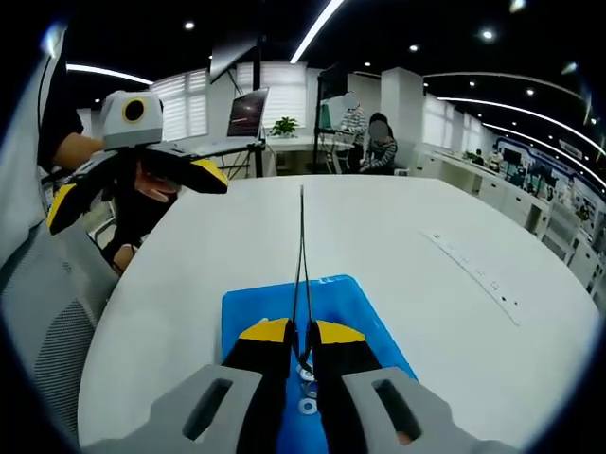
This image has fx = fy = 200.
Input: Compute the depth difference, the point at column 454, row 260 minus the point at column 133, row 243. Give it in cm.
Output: -24.4
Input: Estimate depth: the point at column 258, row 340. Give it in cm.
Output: 7.8
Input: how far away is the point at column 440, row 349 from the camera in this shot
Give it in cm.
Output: 14.7
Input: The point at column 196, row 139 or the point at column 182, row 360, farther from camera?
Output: point at column 196, row 139
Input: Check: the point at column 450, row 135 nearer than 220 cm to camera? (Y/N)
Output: N.
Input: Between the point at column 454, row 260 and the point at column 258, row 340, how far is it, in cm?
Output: 35.2
